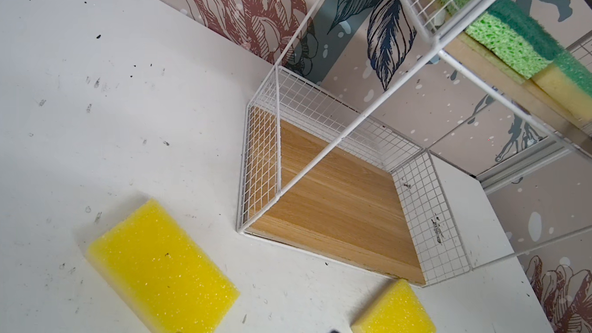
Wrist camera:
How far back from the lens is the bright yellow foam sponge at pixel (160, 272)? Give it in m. The depth is 0.244 meters.
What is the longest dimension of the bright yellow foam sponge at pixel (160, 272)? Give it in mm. 113 millimeters or so.
